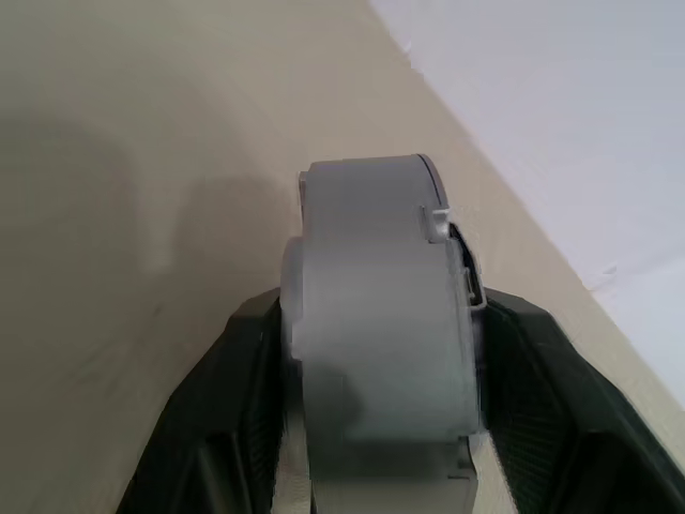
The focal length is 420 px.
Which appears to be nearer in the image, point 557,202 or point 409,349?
point 409,349

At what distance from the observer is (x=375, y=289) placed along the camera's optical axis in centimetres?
7.4

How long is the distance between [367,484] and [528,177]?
521 mm

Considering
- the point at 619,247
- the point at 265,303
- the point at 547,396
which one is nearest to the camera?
the point at 547,396

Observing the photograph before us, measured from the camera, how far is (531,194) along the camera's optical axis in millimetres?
527

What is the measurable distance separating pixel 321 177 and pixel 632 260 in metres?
0.547

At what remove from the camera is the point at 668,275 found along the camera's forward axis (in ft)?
1.631

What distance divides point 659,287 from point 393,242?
1.864ft

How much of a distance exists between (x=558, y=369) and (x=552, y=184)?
0.513 m

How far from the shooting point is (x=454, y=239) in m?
0.080

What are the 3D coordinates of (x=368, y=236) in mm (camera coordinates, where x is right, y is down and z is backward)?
(5, -4, -80)

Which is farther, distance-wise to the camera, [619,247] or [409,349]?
[619,247]

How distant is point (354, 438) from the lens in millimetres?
70

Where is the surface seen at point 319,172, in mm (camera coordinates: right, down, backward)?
(-5, -19, -93)

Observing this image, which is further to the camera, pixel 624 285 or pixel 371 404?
pixel 624 285

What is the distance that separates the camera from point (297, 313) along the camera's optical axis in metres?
0.075

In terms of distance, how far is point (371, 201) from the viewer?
0.280 ft

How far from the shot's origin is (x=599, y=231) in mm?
511

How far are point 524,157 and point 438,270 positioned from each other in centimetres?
50.1

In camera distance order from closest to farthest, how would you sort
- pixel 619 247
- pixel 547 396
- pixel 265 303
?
pixel 547 396, pixel 265 303, pixel 619 247

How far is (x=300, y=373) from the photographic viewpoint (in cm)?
7.3

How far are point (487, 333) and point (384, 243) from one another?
2.6cm

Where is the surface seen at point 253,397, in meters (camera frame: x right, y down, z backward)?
(-0.013, 0.020, -0.060)
